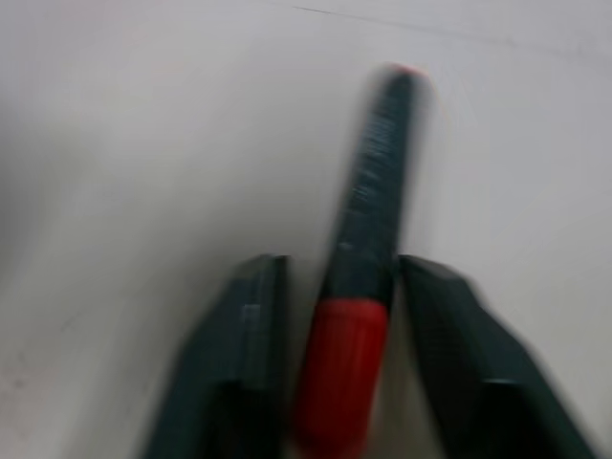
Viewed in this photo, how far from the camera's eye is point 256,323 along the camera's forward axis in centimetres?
6.5

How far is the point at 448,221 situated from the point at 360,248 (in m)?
0.038

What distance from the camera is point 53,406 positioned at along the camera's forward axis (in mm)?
84

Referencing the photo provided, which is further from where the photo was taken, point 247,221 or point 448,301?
point 247,221

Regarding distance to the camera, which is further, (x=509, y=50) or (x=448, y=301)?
(x=509, y=50)

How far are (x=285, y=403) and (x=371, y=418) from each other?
2.3 cm

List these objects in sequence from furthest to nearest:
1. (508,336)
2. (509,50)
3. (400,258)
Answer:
(509,50)
(400,258)
(508,336)

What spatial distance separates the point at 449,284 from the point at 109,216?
92 millimetres

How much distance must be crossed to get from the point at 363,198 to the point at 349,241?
1.3cm

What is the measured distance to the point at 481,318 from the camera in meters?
0.069

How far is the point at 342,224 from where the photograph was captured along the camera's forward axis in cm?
9.8

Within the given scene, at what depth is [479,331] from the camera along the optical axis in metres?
0.067

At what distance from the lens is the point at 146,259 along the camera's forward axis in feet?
0.334

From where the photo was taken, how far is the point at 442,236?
0.366ft

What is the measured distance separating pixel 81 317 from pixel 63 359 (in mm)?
10

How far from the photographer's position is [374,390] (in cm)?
8.2

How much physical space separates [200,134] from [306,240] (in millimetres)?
52

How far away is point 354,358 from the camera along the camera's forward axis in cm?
7.9

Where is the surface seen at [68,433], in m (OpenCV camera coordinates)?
(-0.051, 0.045, 0.082)

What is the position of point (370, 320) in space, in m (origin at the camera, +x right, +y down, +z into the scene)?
(0.015, 0.020, 0.083)

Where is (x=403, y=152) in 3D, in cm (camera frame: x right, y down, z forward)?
(2.9, -2.2, 10.9)

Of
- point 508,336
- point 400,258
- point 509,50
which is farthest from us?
point 509,50

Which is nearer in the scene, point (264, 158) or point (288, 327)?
point (288, 327)
